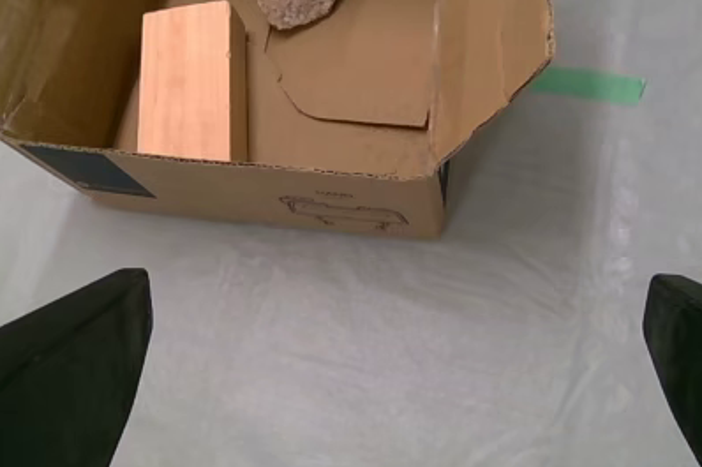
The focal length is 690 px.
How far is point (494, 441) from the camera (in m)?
0.35
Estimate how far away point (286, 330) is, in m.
0.39
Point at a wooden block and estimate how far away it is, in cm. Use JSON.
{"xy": [193, 48], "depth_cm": 42.2}
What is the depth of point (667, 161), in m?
0.38
